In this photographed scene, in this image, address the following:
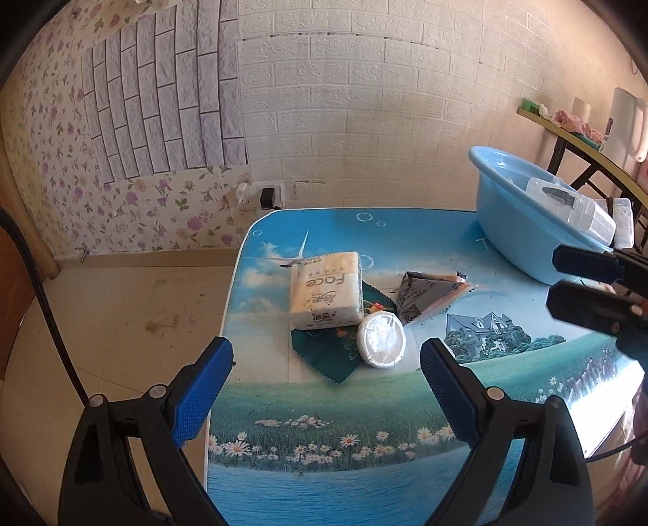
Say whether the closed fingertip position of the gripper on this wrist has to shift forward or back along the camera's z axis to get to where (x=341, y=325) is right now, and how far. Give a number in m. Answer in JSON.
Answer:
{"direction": "forward", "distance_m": 0.032}

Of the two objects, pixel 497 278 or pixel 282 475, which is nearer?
pixel 282 475

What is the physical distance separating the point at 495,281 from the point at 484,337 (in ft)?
0.255

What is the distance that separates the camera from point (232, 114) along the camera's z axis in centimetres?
57.3

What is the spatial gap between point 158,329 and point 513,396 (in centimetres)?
101.4

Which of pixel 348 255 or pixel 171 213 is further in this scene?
pixel 171 213

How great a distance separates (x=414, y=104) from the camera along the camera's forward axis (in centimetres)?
56.1

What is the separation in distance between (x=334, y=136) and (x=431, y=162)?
12.62 inches

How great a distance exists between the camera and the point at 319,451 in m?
0.117

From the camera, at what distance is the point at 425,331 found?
0.176 metres

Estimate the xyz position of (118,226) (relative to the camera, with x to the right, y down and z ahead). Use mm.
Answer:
(-926, -197, 810)

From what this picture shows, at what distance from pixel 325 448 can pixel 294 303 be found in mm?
98

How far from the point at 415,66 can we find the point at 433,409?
29.66 inches

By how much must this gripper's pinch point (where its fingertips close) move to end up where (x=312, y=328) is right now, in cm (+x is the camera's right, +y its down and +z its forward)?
(-0.9, 0.6, 3.8)

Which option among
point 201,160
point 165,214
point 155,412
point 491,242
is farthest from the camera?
point 165,214

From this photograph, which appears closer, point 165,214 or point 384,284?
point 384,284

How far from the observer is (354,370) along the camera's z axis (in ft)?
0.512

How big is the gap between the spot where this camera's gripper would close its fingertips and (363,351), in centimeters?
3.4

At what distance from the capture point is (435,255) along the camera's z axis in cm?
24.1

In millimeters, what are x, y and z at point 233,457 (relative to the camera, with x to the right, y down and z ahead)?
(-55, 112, 110)

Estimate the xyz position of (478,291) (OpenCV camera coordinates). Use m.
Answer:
(0.145, 0.020, 0.205)

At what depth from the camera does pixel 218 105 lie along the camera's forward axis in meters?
0.547

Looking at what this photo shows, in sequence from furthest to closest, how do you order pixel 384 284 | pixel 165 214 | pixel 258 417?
pixel 165 214, pixel 384 284, pixel 258 417

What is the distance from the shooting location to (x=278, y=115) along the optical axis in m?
0.589

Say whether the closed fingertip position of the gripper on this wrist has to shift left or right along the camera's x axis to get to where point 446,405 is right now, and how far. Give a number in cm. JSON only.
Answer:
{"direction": "right", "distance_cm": 4.7}

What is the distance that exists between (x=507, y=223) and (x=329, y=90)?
22.76 inches

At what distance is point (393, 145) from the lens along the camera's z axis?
0.657 m
